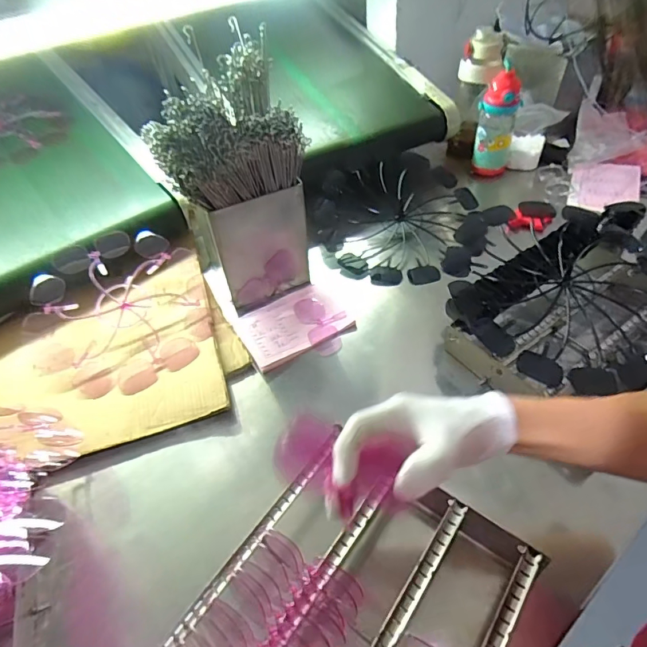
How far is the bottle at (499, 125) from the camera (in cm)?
95.6
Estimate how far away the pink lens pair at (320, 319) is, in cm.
74.0
